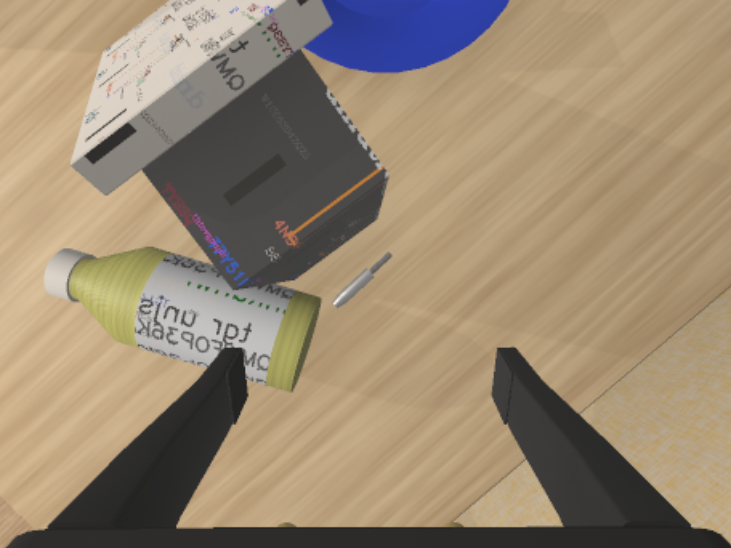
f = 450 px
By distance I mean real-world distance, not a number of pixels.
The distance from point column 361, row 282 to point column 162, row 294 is 11.9 centimeters.
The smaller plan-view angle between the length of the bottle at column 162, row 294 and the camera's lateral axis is 17 deg.
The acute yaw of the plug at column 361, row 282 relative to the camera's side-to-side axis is 43 deg.
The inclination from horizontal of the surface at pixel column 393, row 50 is 15 deg.
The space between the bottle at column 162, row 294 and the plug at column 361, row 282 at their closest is 0.9 centimeters.
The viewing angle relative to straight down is 1 deg.
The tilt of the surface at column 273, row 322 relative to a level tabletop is 23 deg.
